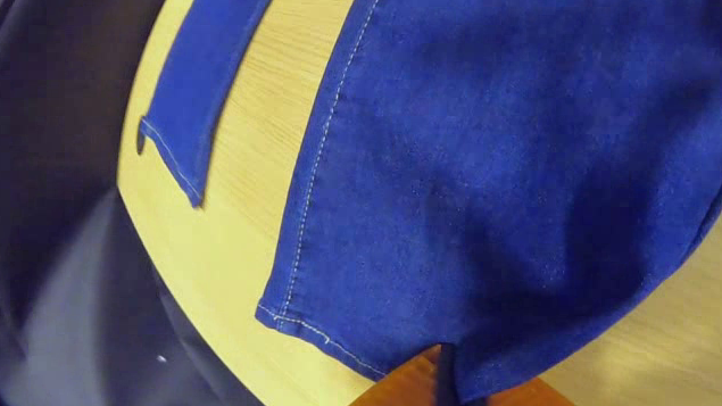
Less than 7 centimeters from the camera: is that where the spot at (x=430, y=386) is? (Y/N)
N
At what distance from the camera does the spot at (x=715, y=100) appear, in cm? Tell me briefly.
Roughly 6.3 centimeters from the viewpoint.
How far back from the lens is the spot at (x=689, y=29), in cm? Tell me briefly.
Depth: 6.4 centimeters.
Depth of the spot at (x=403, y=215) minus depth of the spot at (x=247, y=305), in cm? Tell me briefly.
-11.0 centimeters, approximately.
